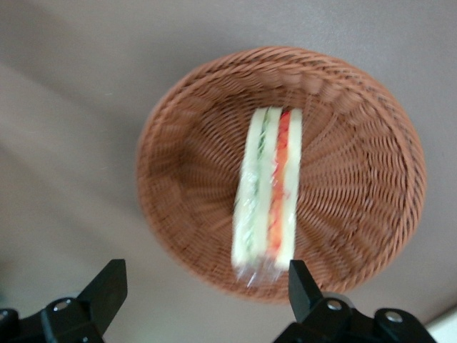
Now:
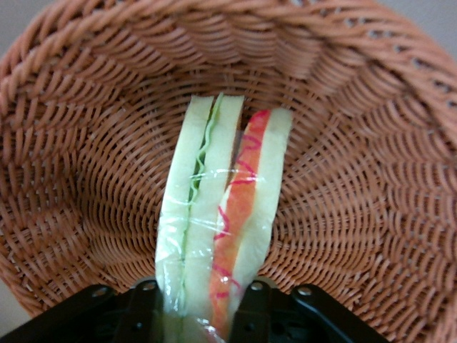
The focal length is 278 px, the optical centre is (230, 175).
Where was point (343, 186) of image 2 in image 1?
[342, 154]
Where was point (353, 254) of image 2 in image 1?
[350, 198]
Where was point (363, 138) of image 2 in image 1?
[352, 127]
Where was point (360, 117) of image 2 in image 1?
[349, 114]
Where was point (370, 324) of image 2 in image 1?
[362, 242]
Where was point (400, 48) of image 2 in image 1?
[359, 83]
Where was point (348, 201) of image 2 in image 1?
[345, 164]
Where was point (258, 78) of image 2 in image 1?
[291, 94]
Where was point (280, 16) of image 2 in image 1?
[304, 70]
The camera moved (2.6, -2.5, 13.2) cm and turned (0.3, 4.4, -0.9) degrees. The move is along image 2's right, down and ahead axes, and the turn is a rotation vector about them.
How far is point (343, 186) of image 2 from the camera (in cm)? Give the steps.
Match in image 1: (342, 154)
Lens distortion: small
Corrected for the turn = (342, 154) rotated by (-0.3, -4.4, 0.9) degrees = (318, 158)
Shift in y = 158 - 186 = -28 px
Pixels from centre = 158 - 175 = -17 px
Depth = (focal length * move down - pixels from centre * move ahead) / shift = (278 * (-2.5) - (-17) * 13.2) / (-28) = (-695 - (-224.4)) / (-28) = -470.6 / (-28) = 16.8 cm
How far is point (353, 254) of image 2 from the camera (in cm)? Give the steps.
Match in image 1: (350, 198)
Lens distortion: small
Corrected for the turn = (350, 198) rotated by (-0.3, -4.4, 0.9) degrees = (325, 200)
Shift in y = 200 - 254 = -54 px
Pixels from centre = 200 - 175 = 25 px
Depth = (focal length * move down - pixels from centre * move ahead) / shift = (278 * (-2.5) - 25 * 13.2) / (-54) = (-695 - 330) / (-54) = -1025 / (-54) = 19.0 cm
